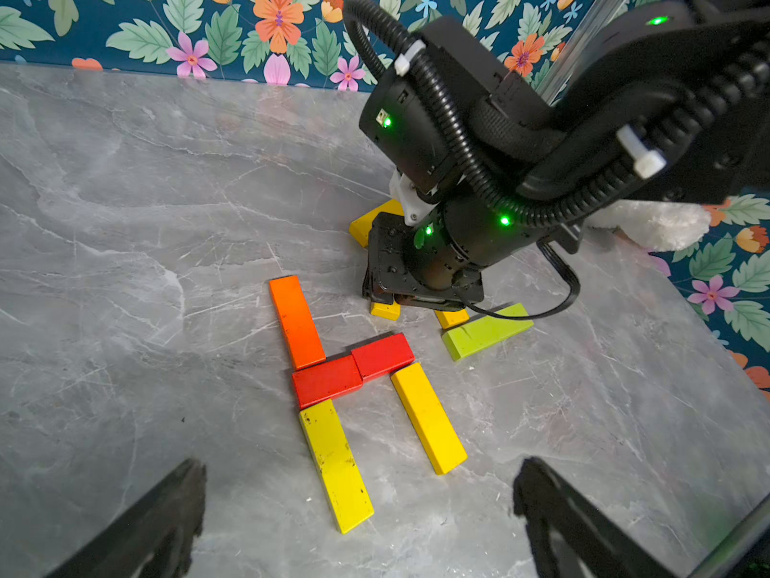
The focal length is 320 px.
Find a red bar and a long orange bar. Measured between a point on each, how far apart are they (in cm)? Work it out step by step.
Red bar: pixel (385, 356), depth ≈ 31.6 cm
Long orange bar: pixel (299, 328), depth ≈ 30.5 cm
Offset across the image ≈ 8.7 cm
Depth offset = 31.6 - 30.5 = 1.1 cm
Distance = √(offset across the image² + depth offset²) = √(8.7² + 1.1²) = 8.8 cm
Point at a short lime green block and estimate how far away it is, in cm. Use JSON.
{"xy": [466, 340], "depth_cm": 35.3}
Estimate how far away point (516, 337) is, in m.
0.393
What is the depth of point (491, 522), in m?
0.283
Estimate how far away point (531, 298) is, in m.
0.434
